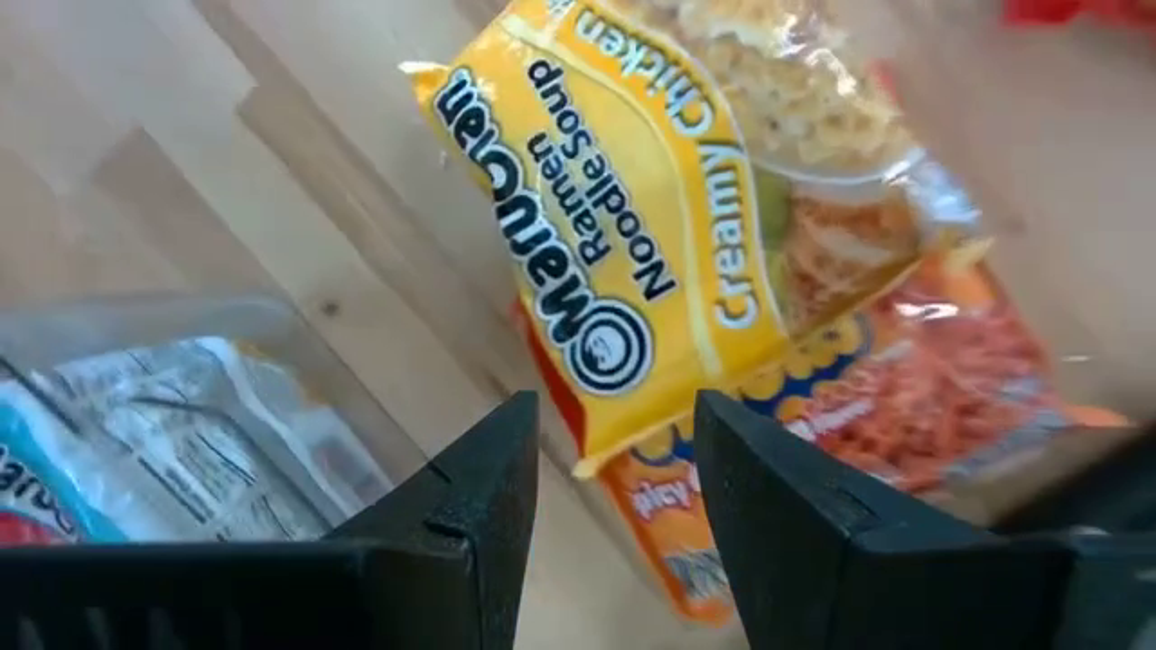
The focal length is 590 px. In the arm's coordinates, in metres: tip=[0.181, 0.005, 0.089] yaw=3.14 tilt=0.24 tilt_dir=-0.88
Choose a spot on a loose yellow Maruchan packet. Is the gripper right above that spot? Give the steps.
Loose yellow Maruchan packet: at (669, 235)
Where the gripper would land: (640, 381)
Offset right in the image ≈ 0.005 m
Offset up in the image ≈ 0.034 m
Image right, in the arm's axes = (cos(yaw), sin(yaw)) = (cos(3.14), sin(3.14)) = (-1.000, 0.002)
Image up, in the arm's axes = (-sin(yaw), cos(yaw)) = (-0.002, -1.000)
Move = offset right × image right + offset up × image up = 0.005 × (-1.000, 0.002) + 0.034 × (-0.002, -1.000) = (-0.005, -0.034) m
Target = tip + move = (0.181, 0.005) + (-0.005, -0.034) = (0.176, -0.029) m
Length of the move = √((-0.005)² + (-0.034)²) = 0.034 m
Lined up (within 0.02 m)? 0.034 ≥ 0.02, so no
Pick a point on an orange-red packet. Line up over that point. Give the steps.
Orange-red packet: at (884, 425)
Where the gripper would land: (640, 381)
Offset right in the image ≈ 0.063 m
Offset up in the image ≈ -0.016 m
Image right, in the arm's axes = (cos(yaw), sin(yaw)) = (cos(3.14), sin(3.14)) = (-1.000, 0.002)
Image up, in the arm's axes = (-sin(yaw), cos(yaw)) = (-0.002, -1.000)
Move = offset right × image right + offset up × image up = 0.063 × (-1.000, 0.002) + (-0.016) × (-0.002, -1.000) = (-0.063, 0.016) m
Target = tip + move = (0.181, 0.005) + (-0.063, 0.016) = (0.118, 0.021) m
Length of the move = √((-0.063)² + 0.016²) = 0.065 m
Already lined up (within 0.02 m)? 0.065 ≥ 0.02, so no
